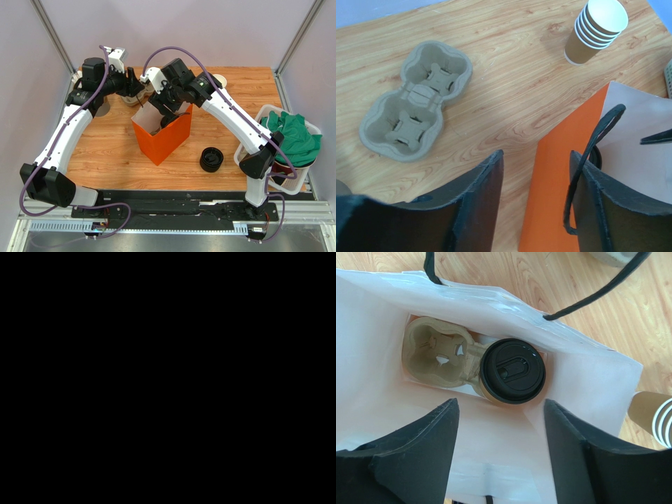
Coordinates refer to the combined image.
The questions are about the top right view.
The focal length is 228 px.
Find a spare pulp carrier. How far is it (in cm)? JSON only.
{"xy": [412, 112], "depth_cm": 38.5}
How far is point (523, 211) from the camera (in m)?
0.426
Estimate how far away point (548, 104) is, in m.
0.504
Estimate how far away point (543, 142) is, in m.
0.425
